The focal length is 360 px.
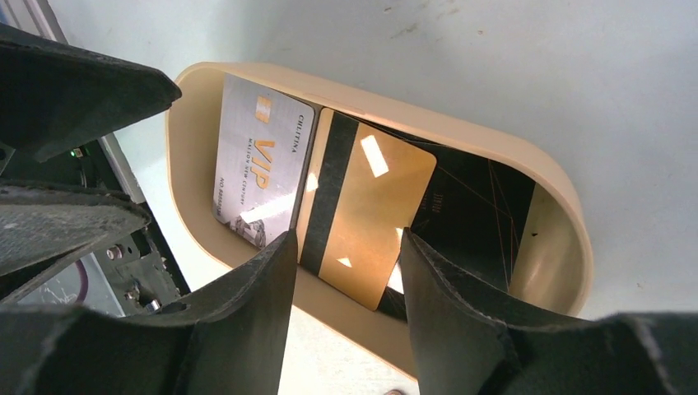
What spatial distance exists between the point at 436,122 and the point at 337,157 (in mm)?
45

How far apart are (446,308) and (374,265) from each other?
3.33 inches

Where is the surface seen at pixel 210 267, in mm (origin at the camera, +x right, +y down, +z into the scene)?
(-111, 54, 276)

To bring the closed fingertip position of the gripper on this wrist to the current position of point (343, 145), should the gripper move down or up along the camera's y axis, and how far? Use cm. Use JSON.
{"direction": "up", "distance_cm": 3.9}

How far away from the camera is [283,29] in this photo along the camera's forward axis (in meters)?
0.176

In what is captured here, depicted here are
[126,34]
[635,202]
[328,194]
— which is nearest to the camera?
[635,202]

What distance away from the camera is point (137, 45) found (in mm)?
235

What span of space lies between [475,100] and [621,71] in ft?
0.157

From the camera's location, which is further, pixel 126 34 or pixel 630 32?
pixel 126 34

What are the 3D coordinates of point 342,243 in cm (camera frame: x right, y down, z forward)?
(-0.4, 2.2, 16.8)

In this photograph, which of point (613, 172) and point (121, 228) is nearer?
point (121, 228)

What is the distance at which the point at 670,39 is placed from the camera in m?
0.109

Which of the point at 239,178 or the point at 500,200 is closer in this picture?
the point at 500,200

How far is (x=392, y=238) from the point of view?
15.3 centimetres

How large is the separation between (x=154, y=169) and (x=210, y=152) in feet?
0.345

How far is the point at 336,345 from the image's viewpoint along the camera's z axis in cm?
23.1

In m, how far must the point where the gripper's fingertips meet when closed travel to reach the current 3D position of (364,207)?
0.015

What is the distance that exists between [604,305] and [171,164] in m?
0.210

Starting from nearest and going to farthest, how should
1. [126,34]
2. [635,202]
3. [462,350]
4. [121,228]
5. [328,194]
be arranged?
[462,350], [121,228], [635,202], [328,194], [126,34]

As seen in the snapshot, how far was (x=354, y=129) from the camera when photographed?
144 millimetres

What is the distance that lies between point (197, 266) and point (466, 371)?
0.865 ft

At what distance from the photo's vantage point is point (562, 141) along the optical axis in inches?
5.19

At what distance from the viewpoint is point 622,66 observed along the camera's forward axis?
117 millimetres

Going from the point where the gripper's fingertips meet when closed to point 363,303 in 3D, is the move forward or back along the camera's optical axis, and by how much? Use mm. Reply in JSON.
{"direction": "forward", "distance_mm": 25}

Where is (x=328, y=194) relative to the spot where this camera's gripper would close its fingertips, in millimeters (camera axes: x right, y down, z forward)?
(-9, -18, 13)

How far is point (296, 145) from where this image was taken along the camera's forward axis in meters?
0.160

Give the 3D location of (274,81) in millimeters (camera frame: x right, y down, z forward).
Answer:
(-32, -47, 144)
